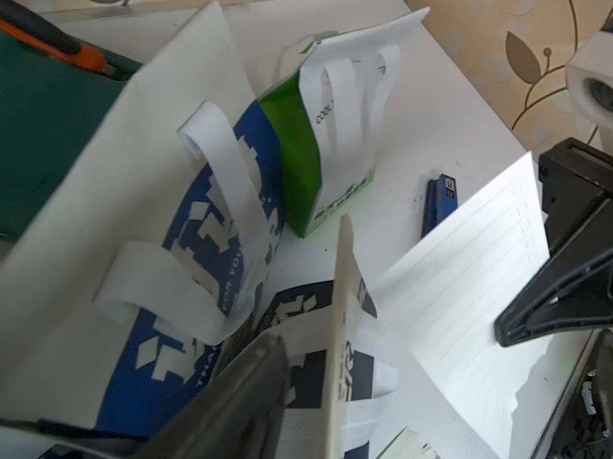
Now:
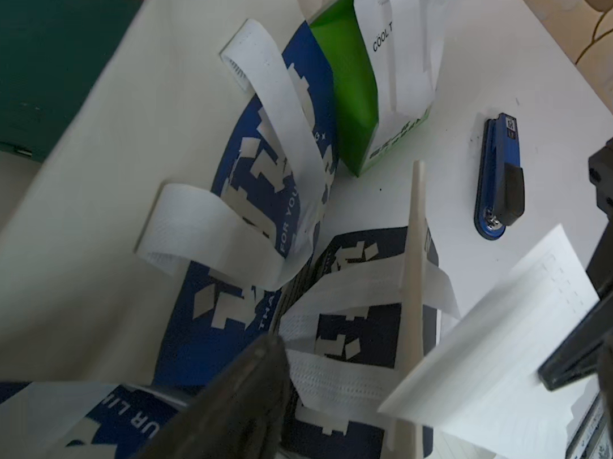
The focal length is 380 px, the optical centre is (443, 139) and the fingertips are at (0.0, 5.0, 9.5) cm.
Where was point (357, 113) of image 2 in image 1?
[302, 178]
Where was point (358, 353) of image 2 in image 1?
[294, 400]
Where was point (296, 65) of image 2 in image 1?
[246, 137]
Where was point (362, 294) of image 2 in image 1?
[300, 342]
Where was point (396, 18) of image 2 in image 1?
[336, 97]
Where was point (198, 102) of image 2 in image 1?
[156, 171]
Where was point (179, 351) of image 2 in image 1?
[120, 400]
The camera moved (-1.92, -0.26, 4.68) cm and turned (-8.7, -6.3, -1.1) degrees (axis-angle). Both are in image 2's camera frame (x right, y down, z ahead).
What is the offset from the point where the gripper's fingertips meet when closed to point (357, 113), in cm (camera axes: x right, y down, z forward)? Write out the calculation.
In image 1: (302, 178)
Lens distortion: small
With the camera's turn undone = (302, 178) rotated by (8.7, 6.3, 1.1) degrees = (348, 118)
Shift in x = 348 − 357 = -9 px, too small to triangulate
Depth ≈ 32.3 cm
Right of the camera = (x − centre x) × depth ÷ focal length = (357 − 443) × 32.3 ÷ 380 = -7.3 cm
Down from the camera = (y − centre y) × depth ÷ focal length = (113 − 139) × 32.3 ÷ 380 = -2.2 cm
Offset = (right, down, depth) − fingertips = (-7.3, -2.2, 32.3) − (0.0, 5.0, 9.5) = (-7.3, -7.2, 22.8) cm
Between the fingers? no
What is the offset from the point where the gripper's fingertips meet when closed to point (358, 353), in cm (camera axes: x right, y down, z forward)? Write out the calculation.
In image 1: (294, 400)
Lens distortion: small
With the camera's turn undone = (294, 400) rotated by (8.7, 6.3, 1.1) degrees = (347, 313)
Shift in y = 313 − 353 = -40 px
Pixels from centre = 313 − 139 = 174 px
Depth = (focal length × move down − pixels from centre × move ahead) ÷ shift = (380 × (-0.26) − 174 × 4.68) ÷ (-40) = (-98.8 − 814.32) ÷ (-40) = -913.12 ÷ (-40) = 22.8 cm
Right of the camera ≈ -5.1 cm
Down from the camera ≈ 12.0 cm
Offset = (right, down, depth) − fingertips = (-5.1, 12.0, 22.8) − (0.0, 5.0, 9.5) = (-5.1, 7.0, 13.3) cm
Between the fingers? no
